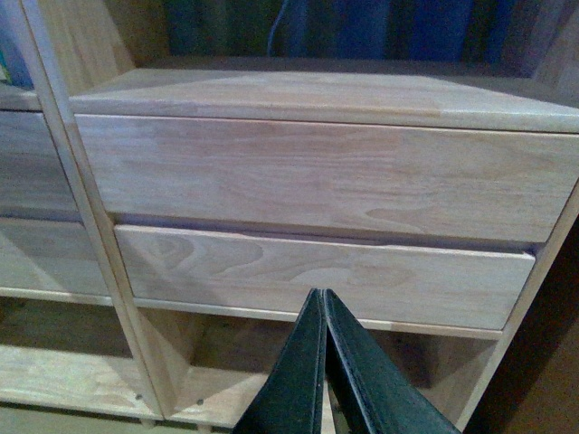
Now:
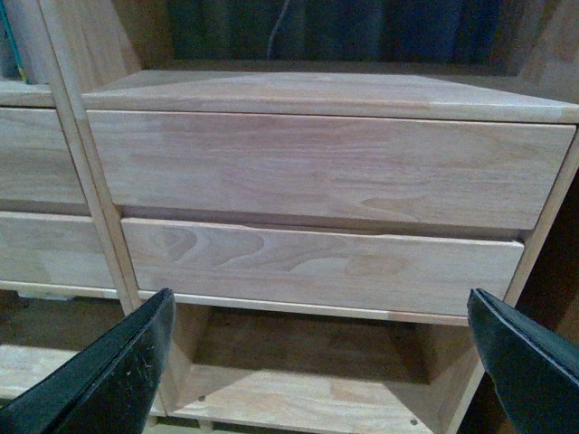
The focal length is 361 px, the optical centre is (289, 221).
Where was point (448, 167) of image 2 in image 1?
[458, 178]
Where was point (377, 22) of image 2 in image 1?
[383, 17]
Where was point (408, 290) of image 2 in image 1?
[412, 301]
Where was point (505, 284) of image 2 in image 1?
[514, 296]
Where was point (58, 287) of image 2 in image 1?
[50, 294]
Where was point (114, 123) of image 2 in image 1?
[104, 128]
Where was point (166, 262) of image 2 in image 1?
[162, 270]
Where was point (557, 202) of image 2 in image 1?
[572, 214]
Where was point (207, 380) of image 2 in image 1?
[205, 383]
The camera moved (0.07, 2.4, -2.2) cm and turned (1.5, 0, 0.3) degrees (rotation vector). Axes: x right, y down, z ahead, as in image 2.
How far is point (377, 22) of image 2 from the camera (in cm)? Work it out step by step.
Same point in image 1: (383, 17)
Lens distortion: small
With the camera's turn undone = (383, 17) rotated by (-1.5, 0, -0.3) degrees = (381, 29)
Parallax in y = 29 - 22 = 7 px, too small to triangulate
Estimated depth ≈ 67.9 cm
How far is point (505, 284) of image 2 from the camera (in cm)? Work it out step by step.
Same point in image 1: (514, 296)
Lens distortion: small
With the camera's turn undone = (514, 296) rotated by (-1.5, 0, -0.3) degrees = (516, 305)
Parallax in y = 305 - 284 = 21 px
Pixels from centre = 305 - 221 = 84 px
Depth = (focal length × move down - pixels from centre × move ahead) / parallax = (361 × 2.4 - 84 × (-2.2)) / 21 = (866.4 - (-184.8)) / 21 = 1051.2 / 21 = 50.1 cm
